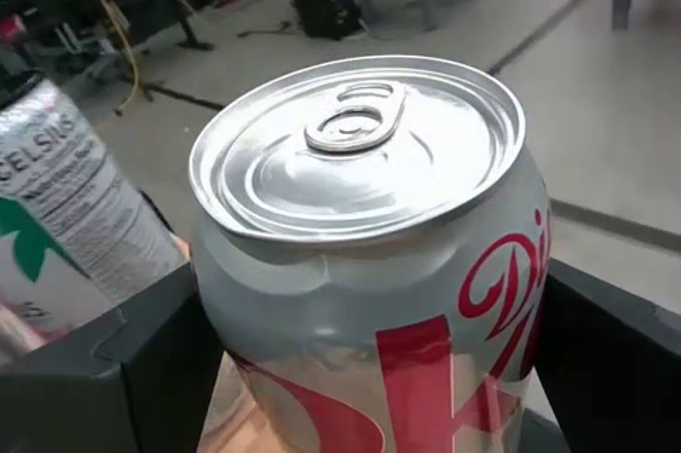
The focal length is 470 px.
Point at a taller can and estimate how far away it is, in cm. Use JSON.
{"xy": [371, 237], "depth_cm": 6.1}
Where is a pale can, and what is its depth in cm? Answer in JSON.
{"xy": [6, 181], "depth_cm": 12.7}
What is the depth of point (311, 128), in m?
0.079
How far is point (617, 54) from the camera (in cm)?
222.1
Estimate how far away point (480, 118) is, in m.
0.077
